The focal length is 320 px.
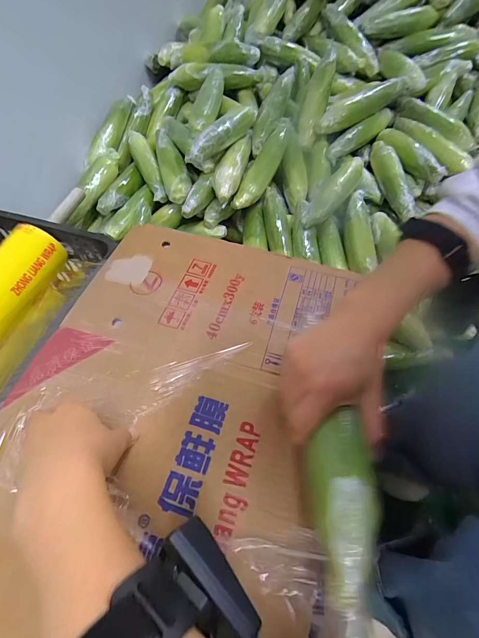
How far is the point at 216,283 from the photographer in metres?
0.454

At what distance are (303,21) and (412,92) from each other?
41.6 cm

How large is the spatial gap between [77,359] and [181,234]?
240 mm

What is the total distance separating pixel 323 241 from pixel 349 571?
635 millimetres

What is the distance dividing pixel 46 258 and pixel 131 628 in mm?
531

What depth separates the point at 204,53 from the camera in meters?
0.869

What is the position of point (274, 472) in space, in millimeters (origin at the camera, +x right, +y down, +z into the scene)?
(34, 150, 315)

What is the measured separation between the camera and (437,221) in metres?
0.322

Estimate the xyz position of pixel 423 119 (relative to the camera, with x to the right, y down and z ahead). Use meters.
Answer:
(0.444, -0.483, 0.783)

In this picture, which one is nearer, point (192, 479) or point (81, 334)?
point (192, 479)

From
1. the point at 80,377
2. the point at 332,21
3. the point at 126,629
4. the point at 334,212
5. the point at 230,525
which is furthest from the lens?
the point at 332,21

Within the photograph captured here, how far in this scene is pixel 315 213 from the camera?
2.298ft

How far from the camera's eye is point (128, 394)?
0.360 m

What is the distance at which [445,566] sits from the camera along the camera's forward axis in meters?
0.216

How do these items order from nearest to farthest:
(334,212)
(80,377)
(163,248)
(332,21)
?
(80,377), (163,248), (334,212), (332,21)

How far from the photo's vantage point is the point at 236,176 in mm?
726

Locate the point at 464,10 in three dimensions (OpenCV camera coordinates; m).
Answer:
(0.611, -0.837, 0.880)

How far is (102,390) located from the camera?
1.193 ft

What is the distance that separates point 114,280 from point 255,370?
0.235 meters

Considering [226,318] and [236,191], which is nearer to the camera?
[226,318]

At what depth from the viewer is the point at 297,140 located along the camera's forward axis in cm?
80.2

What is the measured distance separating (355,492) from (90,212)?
86.3 cm

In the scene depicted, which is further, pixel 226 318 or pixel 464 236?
pixel 226 318
